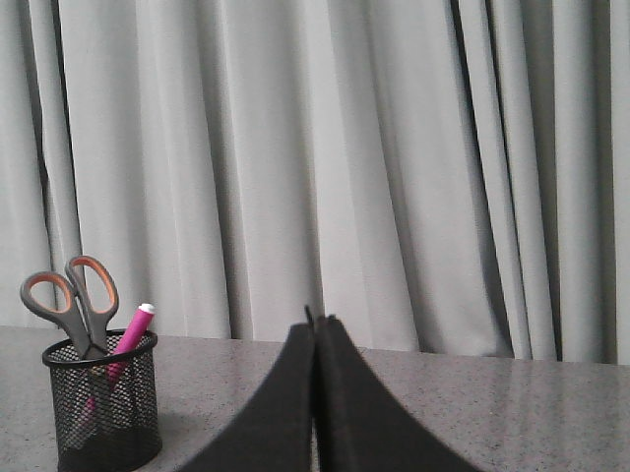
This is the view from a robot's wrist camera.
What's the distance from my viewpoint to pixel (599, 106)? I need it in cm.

It's about 57.9 centimetres away.

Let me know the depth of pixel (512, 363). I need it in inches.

22.6 inches or so.

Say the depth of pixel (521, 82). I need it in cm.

Approximately 59.6 centimetres.

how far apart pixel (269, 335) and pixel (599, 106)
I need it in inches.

It's about 21.0 inches.

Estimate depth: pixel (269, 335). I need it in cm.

72.8 centimetres from the camera.

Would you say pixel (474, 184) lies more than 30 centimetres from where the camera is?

yes

